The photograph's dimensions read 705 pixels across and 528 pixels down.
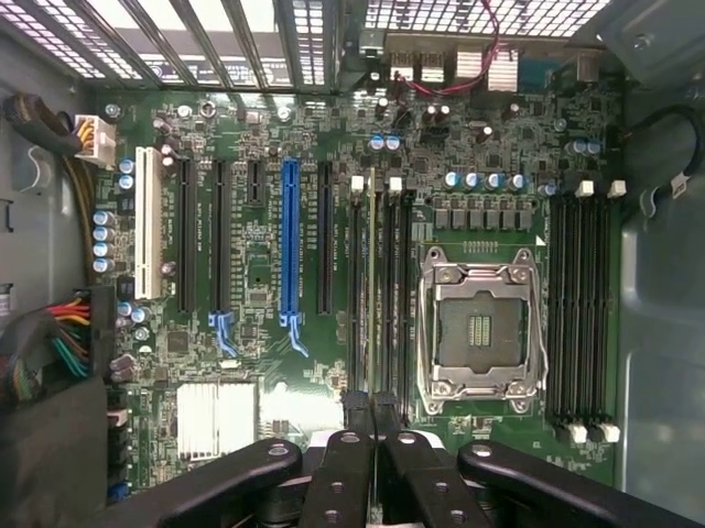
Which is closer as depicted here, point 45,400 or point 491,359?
point 45,400

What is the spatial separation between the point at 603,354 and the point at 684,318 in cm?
5.4

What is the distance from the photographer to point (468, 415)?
0.269m

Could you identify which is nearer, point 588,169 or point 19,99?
point 19,99

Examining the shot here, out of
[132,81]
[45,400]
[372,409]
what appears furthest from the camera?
[132,81]

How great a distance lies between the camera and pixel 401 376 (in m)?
0.265

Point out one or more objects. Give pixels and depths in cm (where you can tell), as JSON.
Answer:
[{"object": "ram", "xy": [371, 287]}, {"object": "CPU socket", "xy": [481, 329], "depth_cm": 26.5}]

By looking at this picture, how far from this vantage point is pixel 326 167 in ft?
0.844

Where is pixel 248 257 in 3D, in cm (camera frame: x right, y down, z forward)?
(-6.2, -0.7, 26.0)

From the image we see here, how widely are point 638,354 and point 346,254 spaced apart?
18.7 centimetres

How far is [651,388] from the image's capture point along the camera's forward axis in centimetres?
24.9

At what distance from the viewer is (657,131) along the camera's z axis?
0.241 m

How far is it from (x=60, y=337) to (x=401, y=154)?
0.210 meters

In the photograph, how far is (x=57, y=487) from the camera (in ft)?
0.634

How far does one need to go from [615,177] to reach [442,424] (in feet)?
0.623

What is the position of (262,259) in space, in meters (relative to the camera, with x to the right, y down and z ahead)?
(-0.053, -0.006, 0.260)

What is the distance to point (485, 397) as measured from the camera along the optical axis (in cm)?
26.5

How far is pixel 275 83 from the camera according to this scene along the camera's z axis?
0.248 meters
